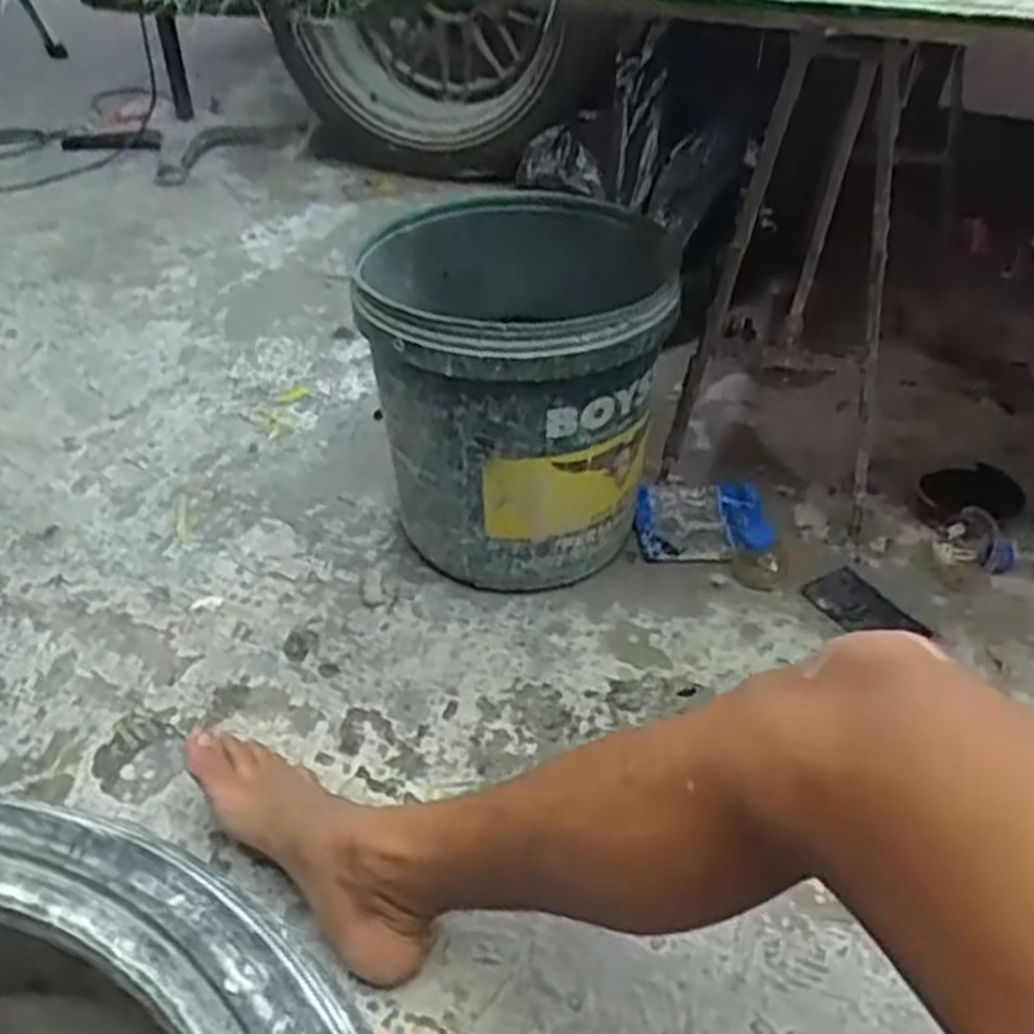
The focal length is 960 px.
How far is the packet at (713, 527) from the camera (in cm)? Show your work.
Opposite edges: (634, 525), (773, 526)
Real span: about 16.0 cm
Span in the image = sqrt((773 - 634)^2 + (526 - 525)^2) = 139 px
Depth = focal length * real span / span in the image = 960 * 16.0 / 139 = 110.5 cm
